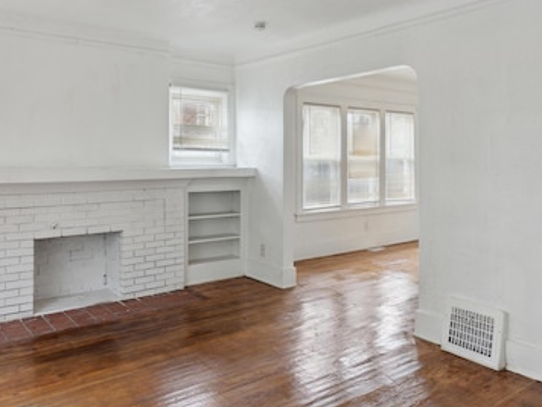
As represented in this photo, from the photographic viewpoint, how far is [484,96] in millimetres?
3574

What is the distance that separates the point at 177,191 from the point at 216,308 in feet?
4.41

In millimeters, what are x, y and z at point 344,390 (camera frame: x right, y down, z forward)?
(458, 1173, 3166)

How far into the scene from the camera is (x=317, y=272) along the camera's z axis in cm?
621

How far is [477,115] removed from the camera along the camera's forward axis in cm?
363

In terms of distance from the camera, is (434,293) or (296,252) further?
(296,252)

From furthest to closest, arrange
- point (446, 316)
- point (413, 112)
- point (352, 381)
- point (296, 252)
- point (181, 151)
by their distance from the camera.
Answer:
point (413, 112)
point (296, 252)
point (181, 151)
point (446, 316)
point (352, 381)

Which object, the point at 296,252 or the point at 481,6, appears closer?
the point at 481,6

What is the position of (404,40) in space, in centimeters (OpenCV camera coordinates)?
(112, -138, 406)

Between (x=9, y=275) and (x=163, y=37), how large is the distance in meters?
2.73

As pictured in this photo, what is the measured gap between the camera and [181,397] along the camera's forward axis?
3.05 metres

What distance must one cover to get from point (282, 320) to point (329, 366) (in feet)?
3.21

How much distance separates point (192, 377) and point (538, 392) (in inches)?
87.1

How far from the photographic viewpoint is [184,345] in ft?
12.7

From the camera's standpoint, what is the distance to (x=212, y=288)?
540cm

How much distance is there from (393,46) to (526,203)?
5.52ft

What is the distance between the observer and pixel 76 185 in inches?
178

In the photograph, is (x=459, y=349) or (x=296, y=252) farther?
(x=296, y=252)

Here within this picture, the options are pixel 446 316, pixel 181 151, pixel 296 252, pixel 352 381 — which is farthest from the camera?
pixel 296 252

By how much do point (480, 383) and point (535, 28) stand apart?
2382 mm

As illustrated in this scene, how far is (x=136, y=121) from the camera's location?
195 inches

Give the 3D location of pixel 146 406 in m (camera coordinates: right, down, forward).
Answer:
(-0.74, 1.20, 2.92)

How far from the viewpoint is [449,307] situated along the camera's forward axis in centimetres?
387
